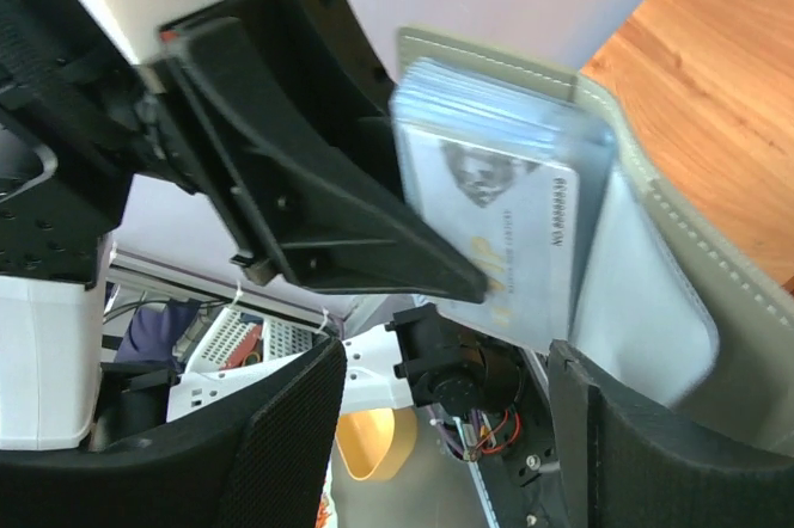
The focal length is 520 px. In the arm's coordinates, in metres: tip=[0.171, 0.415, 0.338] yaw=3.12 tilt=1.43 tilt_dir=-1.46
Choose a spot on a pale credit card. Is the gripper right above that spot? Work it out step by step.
Pale credit card: at (495, 197)
Where the gripper would land: (775, 478)
Error right in the image ≈ 0.024 m (as if seen from straight overhead; perspective puts the point's pixel left of the landing spot)
Error up in the image ≈ 0.040 m
Image right, in the arm's axes = (cos(yaw), sin(yaw)) = (cos(3.12), sin(3.12)) = (-1.000, 0.022)
Image up, in the arm's axes = (-sin(yaw), cos(yaw)) = (-0.022, -1.000)
Move = error right · image right + error up · image up = 0.024 · (-1.000, 0.022) + 0.040 · (-0.022, -1.000) = (-0.025, -0.039) m
New position = tip + move = (0.171, 0.415) + (-0.025, -0.039) = (0.146, 0.376) m
Length of the move = √((-0.025)² + (-0.039)²) = 0.046 m
Lined up (within 0.02 m)? 0.046 ≥ 0.02, so no
